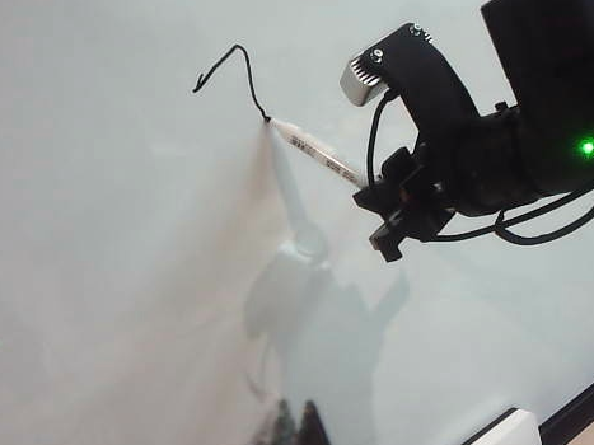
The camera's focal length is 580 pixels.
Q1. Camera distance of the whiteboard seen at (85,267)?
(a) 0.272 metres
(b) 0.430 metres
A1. b

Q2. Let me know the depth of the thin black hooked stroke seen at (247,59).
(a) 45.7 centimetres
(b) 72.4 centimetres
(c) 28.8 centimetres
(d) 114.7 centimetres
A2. a

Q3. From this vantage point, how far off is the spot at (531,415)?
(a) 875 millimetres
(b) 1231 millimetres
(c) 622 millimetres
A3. c

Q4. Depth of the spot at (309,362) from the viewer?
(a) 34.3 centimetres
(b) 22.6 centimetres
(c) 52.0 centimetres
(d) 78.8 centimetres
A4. c

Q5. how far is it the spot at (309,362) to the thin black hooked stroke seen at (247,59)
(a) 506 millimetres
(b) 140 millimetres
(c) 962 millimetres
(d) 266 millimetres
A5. d

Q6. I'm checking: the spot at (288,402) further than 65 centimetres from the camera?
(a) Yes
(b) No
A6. b

